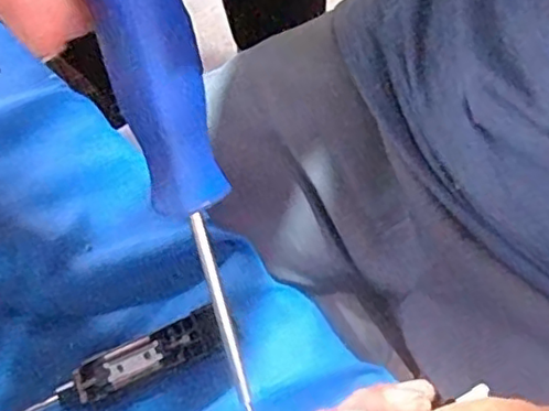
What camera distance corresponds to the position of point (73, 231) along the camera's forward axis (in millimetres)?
321

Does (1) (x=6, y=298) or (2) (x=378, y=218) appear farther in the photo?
(2) (x=378, y=218)

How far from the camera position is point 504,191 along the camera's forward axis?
36.0 cm

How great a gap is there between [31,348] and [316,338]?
126 millimetres

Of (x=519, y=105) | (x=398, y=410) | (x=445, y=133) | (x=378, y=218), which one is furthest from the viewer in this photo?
(x=378, y=218)

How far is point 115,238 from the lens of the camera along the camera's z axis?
0.316m

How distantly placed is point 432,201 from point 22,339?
23.8 centimetres

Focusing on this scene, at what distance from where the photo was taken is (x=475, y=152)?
365 millimetres

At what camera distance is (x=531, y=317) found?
383mm

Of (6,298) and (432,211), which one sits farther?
(432,211)

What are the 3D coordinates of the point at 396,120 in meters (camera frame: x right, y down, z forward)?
(0.073, -0.052, 0.411)

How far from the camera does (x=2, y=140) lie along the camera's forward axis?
1.144 feet

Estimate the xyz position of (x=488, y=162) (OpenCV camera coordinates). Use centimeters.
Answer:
(11.3, -2.3, 36.0)

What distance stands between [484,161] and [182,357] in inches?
7.47

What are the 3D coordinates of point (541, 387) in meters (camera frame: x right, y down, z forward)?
(0.147, 0.100, 0.385)

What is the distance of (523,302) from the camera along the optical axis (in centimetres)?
38.4

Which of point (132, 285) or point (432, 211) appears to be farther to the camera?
point (432, 211)

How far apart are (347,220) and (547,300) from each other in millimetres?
129

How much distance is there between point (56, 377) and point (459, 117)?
0.794ft

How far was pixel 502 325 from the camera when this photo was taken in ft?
1.288

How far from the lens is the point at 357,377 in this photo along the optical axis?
0.942 ft

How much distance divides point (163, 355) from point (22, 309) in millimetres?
73

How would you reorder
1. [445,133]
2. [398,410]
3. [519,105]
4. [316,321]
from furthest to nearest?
1. [445,133]
2. [519,105]
3. [316,321]
4. [398,410]
